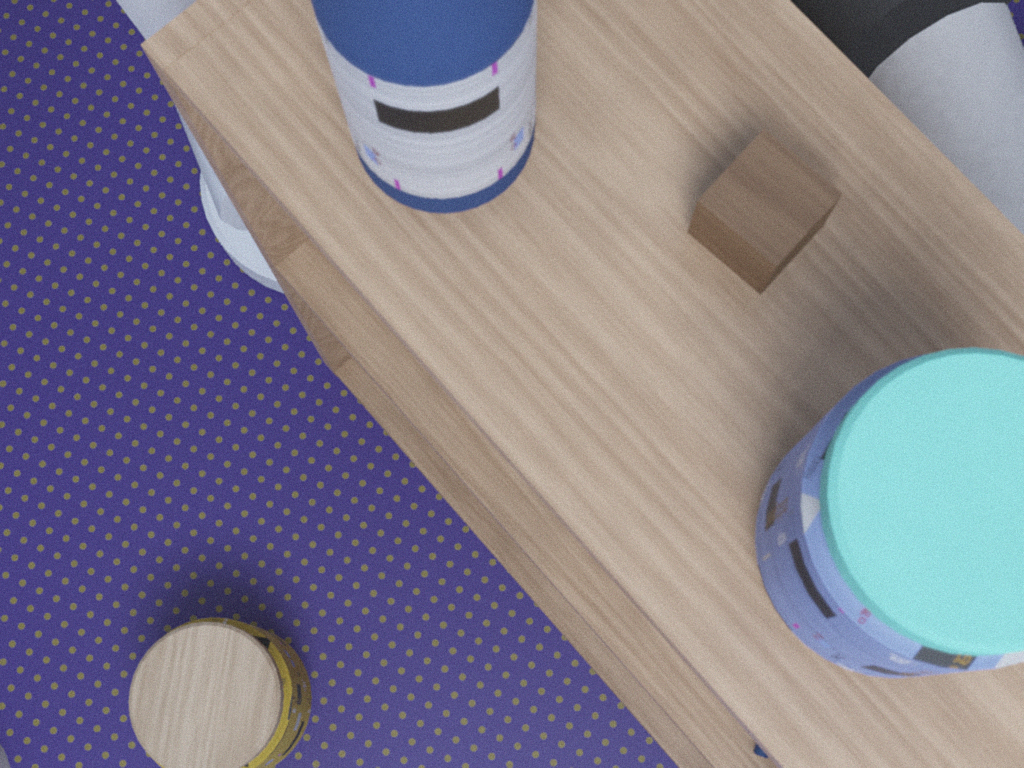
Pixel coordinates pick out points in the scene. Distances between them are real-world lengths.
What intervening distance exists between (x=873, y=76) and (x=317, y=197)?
0.32 meters

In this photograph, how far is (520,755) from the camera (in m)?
0.90

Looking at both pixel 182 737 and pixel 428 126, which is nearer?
pixel 428 126

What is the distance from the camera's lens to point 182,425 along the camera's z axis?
943 mm

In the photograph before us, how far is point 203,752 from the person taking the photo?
80.1cm

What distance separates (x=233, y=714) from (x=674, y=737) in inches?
10.19

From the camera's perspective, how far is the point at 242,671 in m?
0.81

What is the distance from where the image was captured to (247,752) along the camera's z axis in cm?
80.1

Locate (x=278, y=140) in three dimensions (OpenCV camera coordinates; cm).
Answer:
(-7.6, -8.0, 49.4)

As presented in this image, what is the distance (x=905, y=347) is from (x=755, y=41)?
113mm

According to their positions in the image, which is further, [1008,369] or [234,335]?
[234,335]

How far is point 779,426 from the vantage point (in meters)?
0.47

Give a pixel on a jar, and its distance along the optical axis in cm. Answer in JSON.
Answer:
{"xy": [906, 520], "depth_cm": 35.9}

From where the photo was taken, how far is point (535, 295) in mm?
481

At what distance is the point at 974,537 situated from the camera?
1.175 ft

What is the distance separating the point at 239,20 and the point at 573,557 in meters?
0.30

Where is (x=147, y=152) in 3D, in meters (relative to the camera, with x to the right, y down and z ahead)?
(-0.237, -0.150, 0.982)

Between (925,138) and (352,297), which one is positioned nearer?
(925,138)
